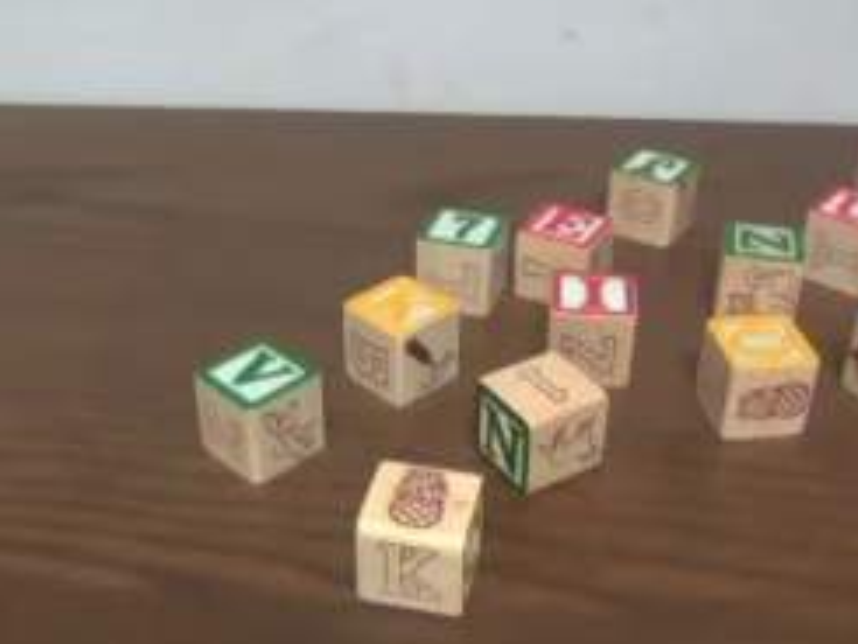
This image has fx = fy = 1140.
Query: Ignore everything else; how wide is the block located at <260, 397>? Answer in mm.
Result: 43 mm.
